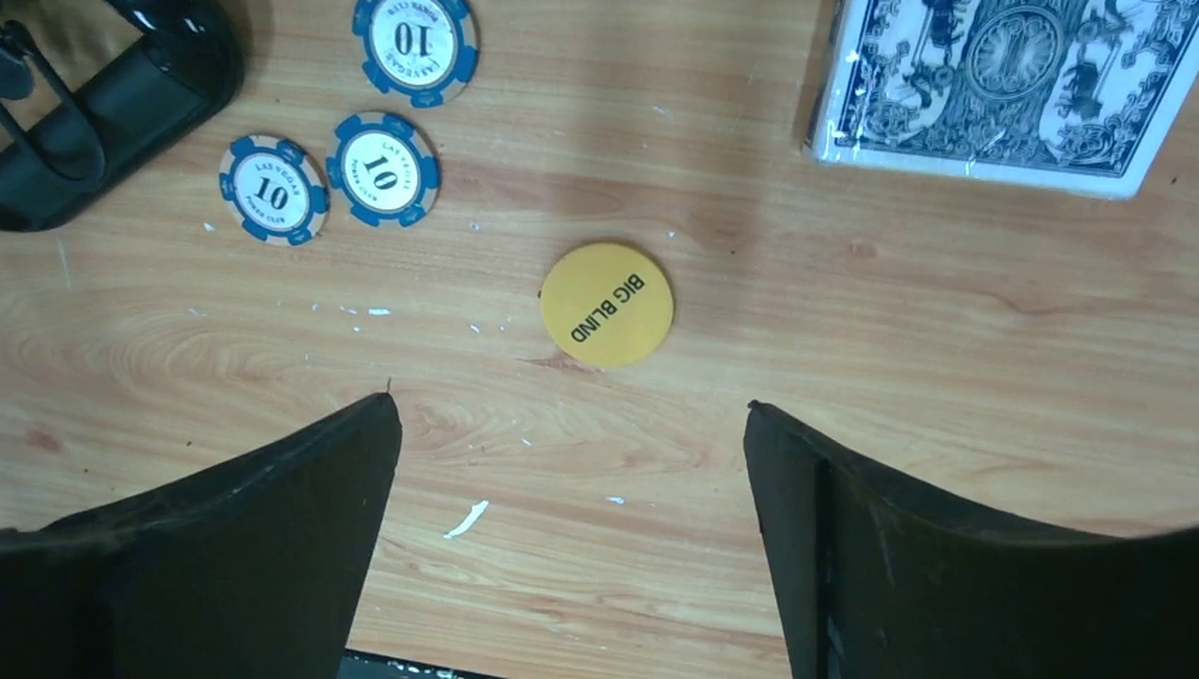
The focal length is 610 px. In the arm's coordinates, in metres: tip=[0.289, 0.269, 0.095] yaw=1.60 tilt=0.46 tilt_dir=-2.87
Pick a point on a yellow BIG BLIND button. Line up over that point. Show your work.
Yellow BIG BLIND button: at (605, 290)
Spot straight below the gripper: (604, 297)
Error right in the image ≈ 0.000 m
Error up in the image ≈ 0.002 m
Image right, in the arm's axes = (cos(yaw), sin(yaw)) = (cos(1.60), sin(1.60)) = (-0.029, 1.000)
Image up, in the arm's axes = (-sin(yaw), cos(yaw)) = (-1.000, -0.029)
Move = error right × image right + error up × image up = 0.000 × (-0.029, 1.000) + 0.002 × (-1.000, -0.029) = (-0.002, 0.000) m
Goal = tip + move = (0.289, 0.269) + (-0.002, 0.000) = (0.287, 0.269) m
Distance to move = √((-0.002)² + 0.000²) = 0.002 m
Lined up already (within 0.02 m)? 0.002 < 0.02, so yes
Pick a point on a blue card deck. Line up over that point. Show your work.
Blue card deck: at (1001, 91)
Spot straight below the gripper: (604, 297)
Error right in the image ≈ 0.108 m
Error up in the image ≈ 0.070 m
Image right, in the arm's axes = (cos(yaw), sin(yaw)) = (cos(1.60), sin(1.60)) = (-0.029, 1.000)
Image up, in the arm's axes = (-sin(yaw), cos(yaw)) = (-1.000, -0.029)
Move = error right × image right + error up × image up = 0.108 × (-0.029, 1.000) + 0.070 × (-1.000, -0.029) = (-0.073, 0.106) m
Goal = tip + move = (0.289, 0.269) + (-0.073, 0.106) = (0.216, 0.375) m
Distance to move = √((-0.073)² + 0.106²) = 0.129 m
Lined up already (within 0.02 m)? 0.129 ≥ 0.02, so no
